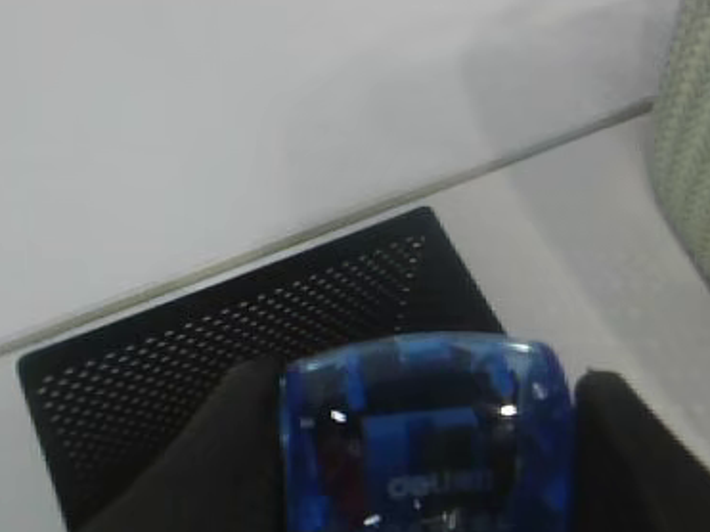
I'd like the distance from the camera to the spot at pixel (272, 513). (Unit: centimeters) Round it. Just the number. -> 10
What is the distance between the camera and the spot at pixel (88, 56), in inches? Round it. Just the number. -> 13
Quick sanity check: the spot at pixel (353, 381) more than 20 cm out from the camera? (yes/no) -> No.
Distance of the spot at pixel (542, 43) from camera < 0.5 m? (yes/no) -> Yes.
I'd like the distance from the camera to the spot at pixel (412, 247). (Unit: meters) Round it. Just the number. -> 0.17
